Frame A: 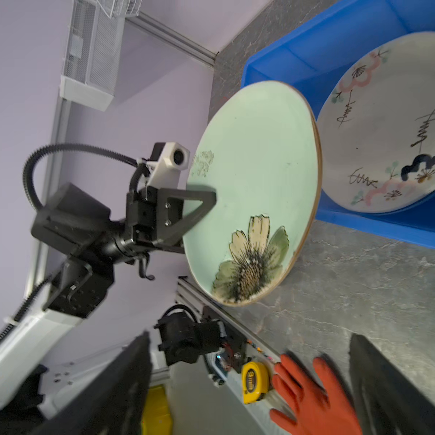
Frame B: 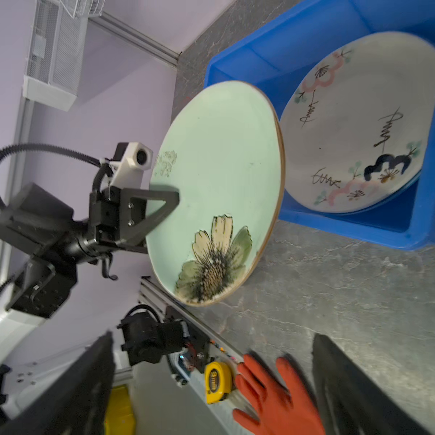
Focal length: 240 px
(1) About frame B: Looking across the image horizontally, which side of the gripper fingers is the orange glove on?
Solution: right
